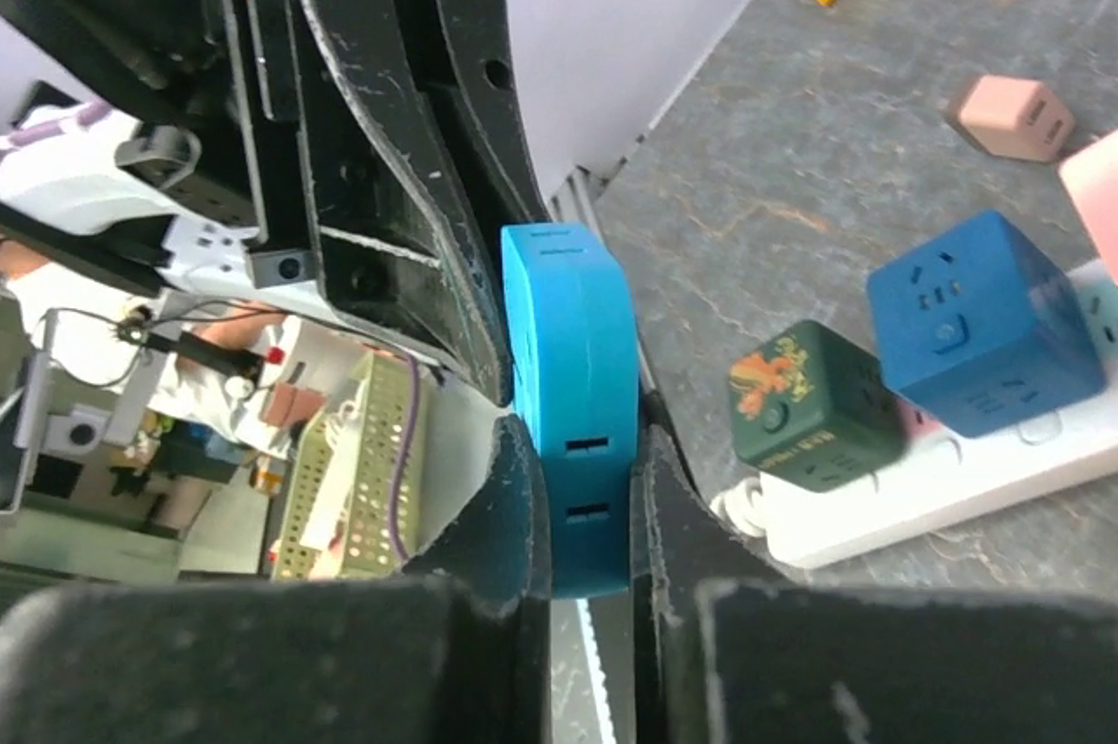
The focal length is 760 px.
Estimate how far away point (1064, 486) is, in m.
0.304
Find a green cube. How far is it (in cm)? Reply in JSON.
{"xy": [813, 406], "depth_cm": 31.8}
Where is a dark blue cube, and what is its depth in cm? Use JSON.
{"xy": [988, 354], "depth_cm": 26.4}
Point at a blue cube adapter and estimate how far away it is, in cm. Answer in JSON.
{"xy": [565, 293], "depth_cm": 12.4}
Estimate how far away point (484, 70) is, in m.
0.183
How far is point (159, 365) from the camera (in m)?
0.819
